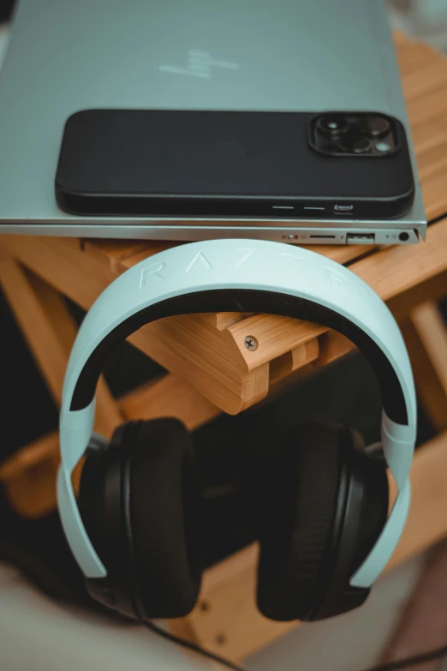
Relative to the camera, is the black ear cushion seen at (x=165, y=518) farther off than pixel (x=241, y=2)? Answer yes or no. no
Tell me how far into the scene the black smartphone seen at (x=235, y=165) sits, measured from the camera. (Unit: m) 0.482 m
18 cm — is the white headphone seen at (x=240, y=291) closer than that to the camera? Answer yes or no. no
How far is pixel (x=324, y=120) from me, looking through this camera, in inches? 19.7 in
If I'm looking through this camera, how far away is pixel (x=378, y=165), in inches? 19.0 in
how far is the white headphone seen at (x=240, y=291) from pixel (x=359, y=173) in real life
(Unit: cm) 10.0 cm
